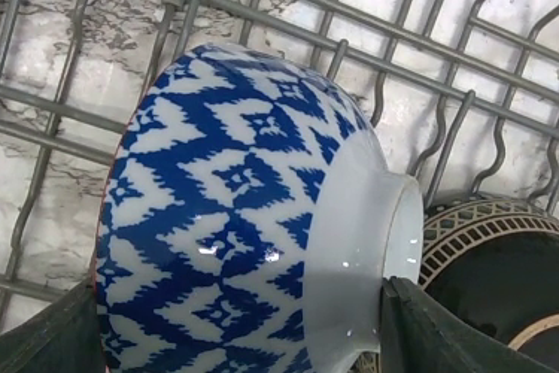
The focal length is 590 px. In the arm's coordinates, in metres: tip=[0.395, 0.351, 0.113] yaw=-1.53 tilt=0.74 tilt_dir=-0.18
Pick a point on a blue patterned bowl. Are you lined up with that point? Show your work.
Blue patterned bowl: at (258, 220)
Going straight down, the gripper lands at: (254, 292)
Error right in the image ≈ -0.002 m
Error up in the image ≈ 0.022 m
Image right, in the arm's axes = (cos(yaw), sin(yaw)) = (cos(-1.53), sin(-1.53)) = (0.041, -0.999)
Image up, in the arm's axes = (-sin(yaw), cos(yaw)) = (0.999, 0.041)
Move = error right × image right + error up × image up = -0.002 × (0.041, -0.999) + 0.022 × (0.999, 0.041) = (0.022, 0.003) m
New position = tip + move = (0.395, 0.351) + (0.022, 0.003) = (0.417, 0.354) m
Length of the move = √(0.022² + 0.003²) = 0.022 m
Lined up (within 0.02 m)? 0.022 ≥ 0.02, so no
